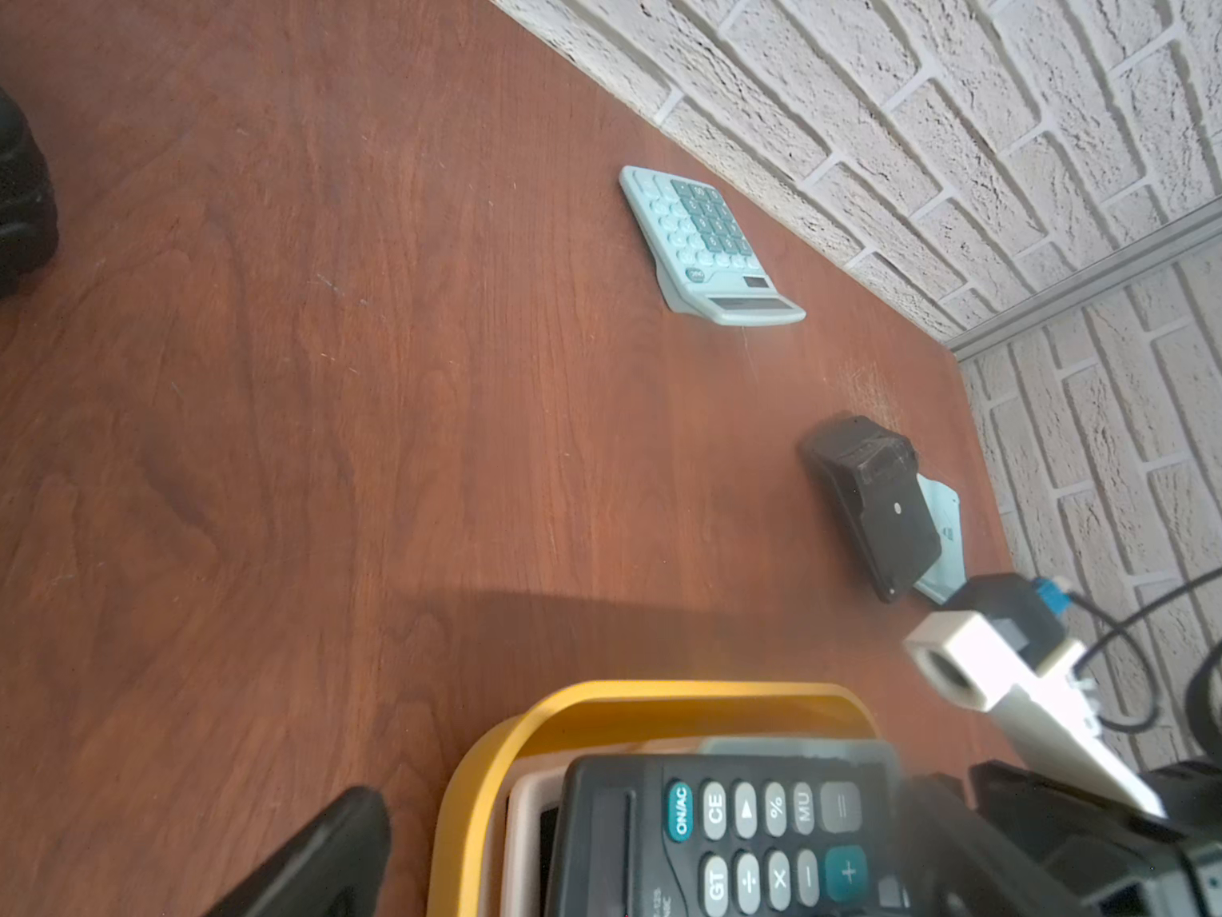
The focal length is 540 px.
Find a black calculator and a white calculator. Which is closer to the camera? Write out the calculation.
Black calculator: at (718, 857), depth ≈ 17.7 cm
White calculator: at (713, 281), depth ≈ 40.4 cm
Comparison: 17.7 < 40.4
Answer: black calculator
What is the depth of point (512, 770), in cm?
19.0
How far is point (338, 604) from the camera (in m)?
0.214
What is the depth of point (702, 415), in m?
0.392
